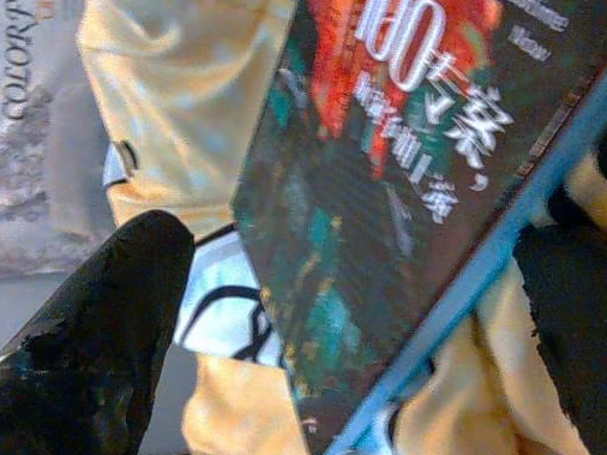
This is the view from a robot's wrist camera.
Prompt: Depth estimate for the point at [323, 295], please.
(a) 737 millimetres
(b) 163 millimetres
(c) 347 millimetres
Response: b

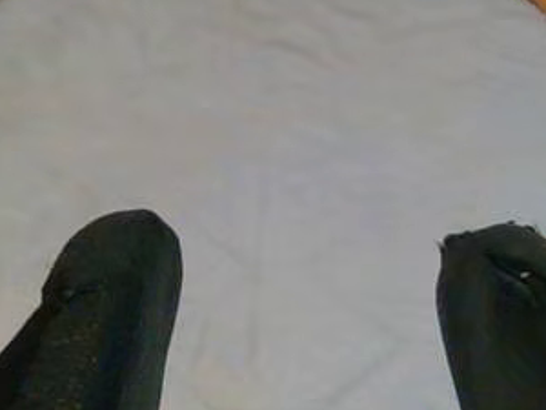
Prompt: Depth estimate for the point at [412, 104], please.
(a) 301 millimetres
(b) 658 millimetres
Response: b

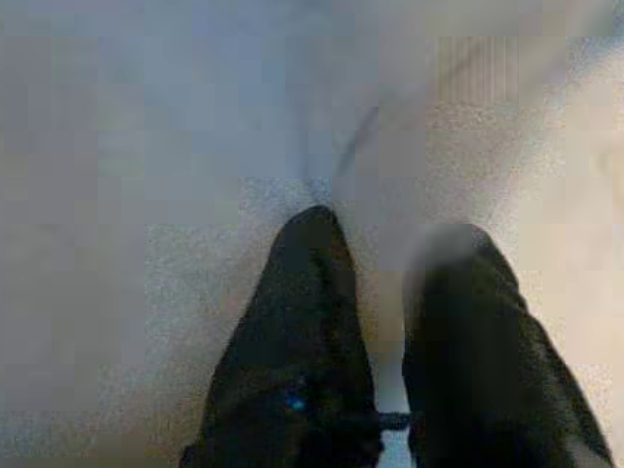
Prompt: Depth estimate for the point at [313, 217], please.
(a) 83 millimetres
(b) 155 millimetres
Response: a

